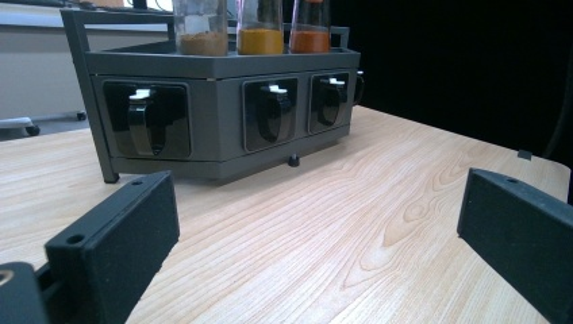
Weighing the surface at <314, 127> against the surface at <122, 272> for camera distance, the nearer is the surface at <122, 272>.
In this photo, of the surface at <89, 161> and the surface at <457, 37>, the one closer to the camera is the surface at <89, 161>.
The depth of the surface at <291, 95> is 39.5 centimetres.
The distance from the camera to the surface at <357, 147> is 56.2 centimetres.
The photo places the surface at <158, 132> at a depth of 32.2 centimetres.
